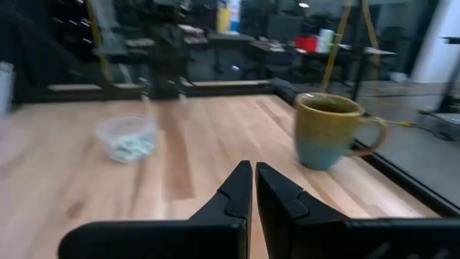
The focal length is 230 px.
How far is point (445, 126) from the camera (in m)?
2.792
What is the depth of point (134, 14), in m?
0.517
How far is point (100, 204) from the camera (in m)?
0.307
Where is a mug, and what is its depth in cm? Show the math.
Position in the image: (329, 119)
Edges: (294, 131), (386, 131)
Size in pixels = 386 - 294 = 92 px
True size ~ 14.4 cm
Distance = focal length * true size / size in pixels = 230 * 14.4 / 92 = 36.0 cm
